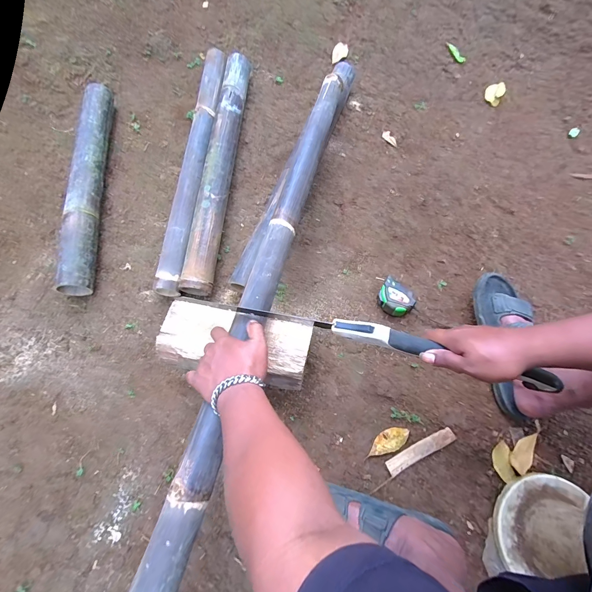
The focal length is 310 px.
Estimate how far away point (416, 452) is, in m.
0.586
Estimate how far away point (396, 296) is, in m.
0.659
